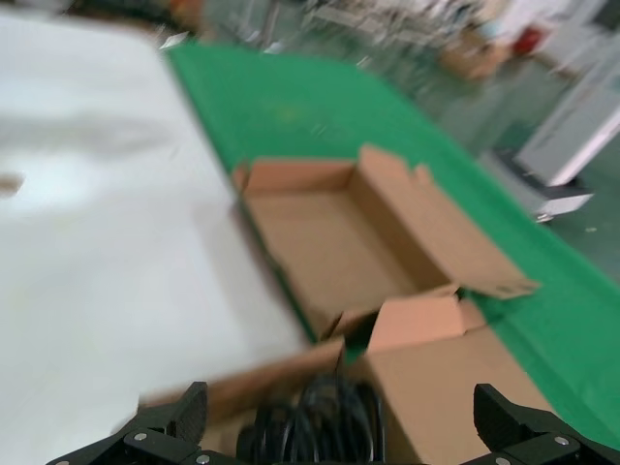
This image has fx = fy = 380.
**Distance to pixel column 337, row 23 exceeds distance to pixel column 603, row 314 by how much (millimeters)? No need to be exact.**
About 3962 mm

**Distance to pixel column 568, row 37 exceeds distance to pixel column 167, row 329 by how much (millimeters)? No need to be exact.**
About 5378 mm

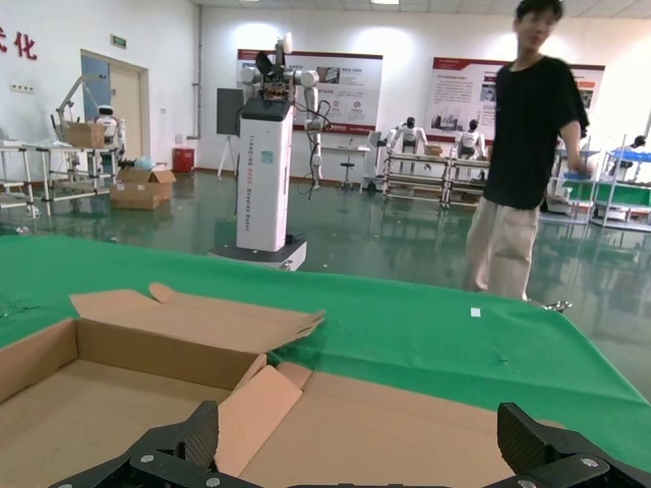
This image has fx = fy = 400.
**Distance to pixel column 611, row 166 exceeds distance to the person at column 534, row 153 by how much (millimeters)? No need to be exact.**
About 3527 mm

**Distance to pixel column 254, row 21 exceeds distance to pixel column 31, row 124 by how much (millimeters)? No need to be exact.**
About 1766 mm

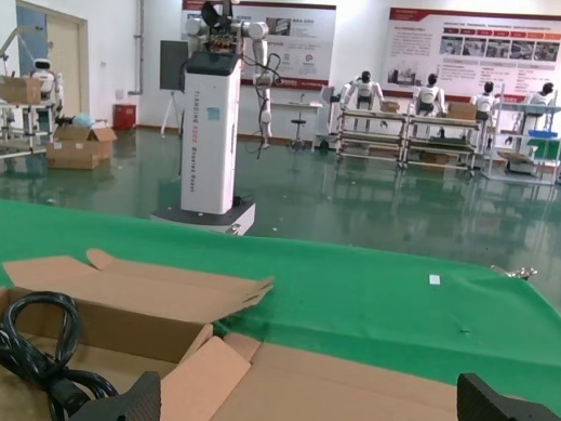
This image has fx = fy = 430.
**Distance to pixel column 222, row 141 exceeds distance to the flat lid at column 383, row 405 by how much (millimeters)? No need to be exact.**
About 2091 mm

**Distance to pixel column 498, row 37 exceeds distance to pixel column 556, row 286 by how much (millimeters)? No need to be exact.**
About 3283 mm

